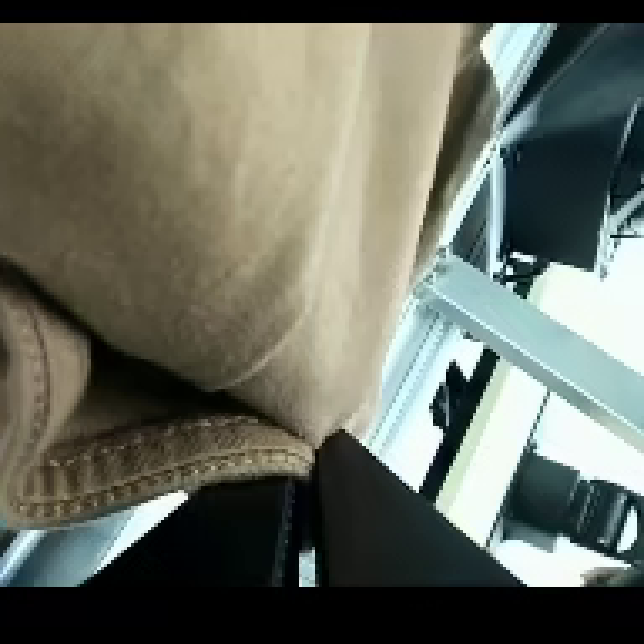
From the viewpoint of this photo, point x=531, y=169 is 22.0 inches away.
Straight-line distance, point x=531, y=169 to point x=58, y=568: 16.7 inches.
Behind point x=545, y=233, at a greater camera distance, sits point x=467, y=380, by 4.9 inches.
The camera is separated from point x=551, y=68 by 20.4 inches.
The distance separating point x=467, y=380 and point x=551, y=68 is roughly 11.5 inches.
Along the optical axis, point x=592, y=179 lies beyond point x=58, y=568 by 11.3 inches.
